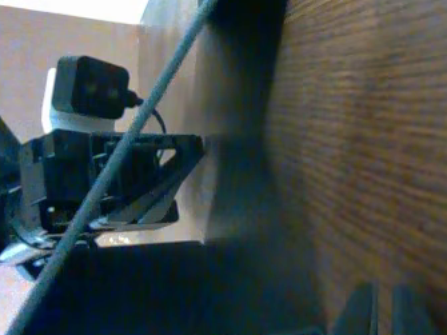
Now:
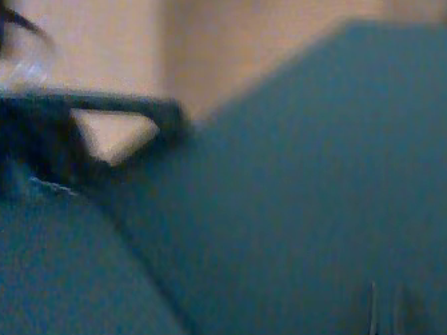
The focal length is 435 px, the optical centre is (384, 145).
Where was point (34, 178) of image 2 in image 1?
out of view
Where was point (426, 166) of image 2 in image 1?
out of view
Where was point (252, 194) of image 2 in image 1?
out of view
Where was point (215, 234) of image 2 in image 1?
out of view
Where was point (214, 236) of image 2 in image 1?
out of view
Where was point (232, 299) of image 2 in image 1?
out of view
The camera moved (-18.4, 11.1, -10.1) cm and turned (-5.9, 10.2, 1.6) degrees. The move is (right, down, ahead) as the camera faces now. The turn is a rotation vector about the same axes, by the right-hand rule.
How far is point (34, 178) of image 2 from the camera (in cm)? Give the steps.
In image 1: out of view, so can't triangulate
Depth by eye ≈ 21.0 cm
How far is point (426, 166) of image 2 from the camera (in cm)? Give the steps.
In image 1: out of view, so can't triangulate
Depth by eye ≈ 17.2 cm
